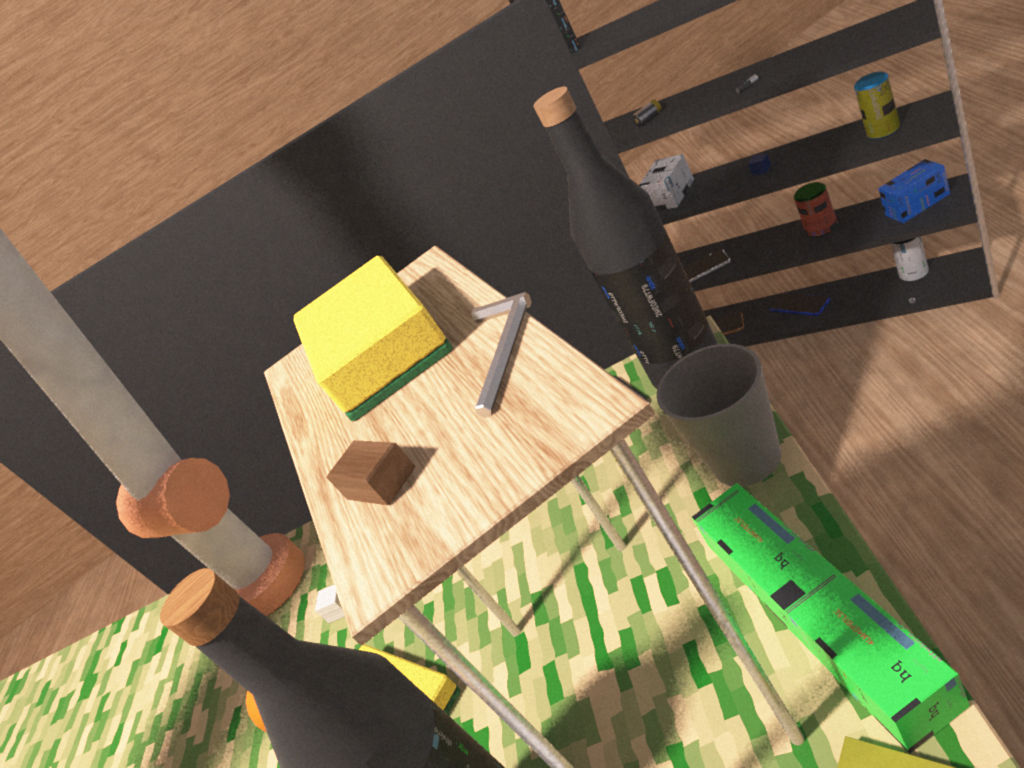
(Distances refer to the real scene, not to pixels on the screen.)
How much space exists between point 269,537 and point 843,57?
1401 mm

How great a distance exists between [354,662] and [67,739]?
0.637m

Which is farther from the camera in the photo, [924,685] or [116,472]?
[116,472]

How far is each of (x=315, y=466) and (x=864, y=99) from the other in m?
1.605

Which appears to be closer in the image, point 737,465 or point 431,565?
point 431,565

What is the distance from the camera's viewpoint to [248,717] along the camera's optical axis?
72.9 centimetres

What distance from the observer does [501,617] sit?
2.058 feet

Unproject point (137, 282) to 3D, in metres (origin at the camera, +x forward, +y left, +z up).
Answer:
(1.080, 0.516, 0.140)

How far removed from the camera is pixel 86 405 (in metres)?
0.705

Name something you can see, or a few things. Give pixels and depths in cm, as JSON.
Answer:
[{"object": "bottle", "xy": [625, 246], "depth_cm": 66.5}, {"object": "cup", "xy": [733, 430], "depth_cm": 58.8}]

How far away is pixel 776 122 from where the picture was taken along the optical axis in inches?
113.91

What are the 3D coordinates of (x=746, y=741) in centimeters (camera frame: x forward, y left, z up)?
(49.0, -14.7, -22.4)

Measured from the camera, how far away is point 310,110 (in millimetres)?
2702

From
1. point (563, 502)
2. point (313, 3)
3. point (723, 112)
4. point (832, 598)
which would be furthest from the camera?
point (313, 3)

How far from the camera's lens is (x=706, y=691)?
52.7cm

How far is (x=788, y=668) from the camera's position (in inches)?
20.11

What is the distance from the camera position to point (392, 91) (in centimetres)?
98.2

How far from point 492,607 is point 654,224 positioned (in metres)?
0.347
